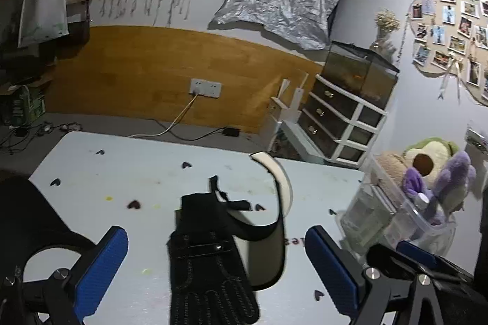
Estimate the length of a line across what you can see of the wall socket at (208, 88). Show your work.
Actual span ≈ 16.9 cm
Opposite edges: (190, 85), (220, 91)
Span in the image = √((220 − 190)² + (91 − 85)²) = 31 px
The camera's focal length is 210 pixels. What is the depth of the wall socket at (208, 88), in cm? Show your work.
Depth = focal length × actual span ÷ span in the image = 210 × 16.9 ÷ 31 = 114.5 cm
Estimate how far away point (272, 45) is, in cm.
100.1
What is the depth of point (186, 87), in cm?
111.0
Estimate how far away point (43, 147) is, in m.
0.785
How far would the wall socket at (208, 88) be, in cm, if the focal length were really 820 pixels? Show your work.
Depth = focal length × actual span ÷ span in the image = 820 × 16.9 ÷ 31 = 447.0 cm
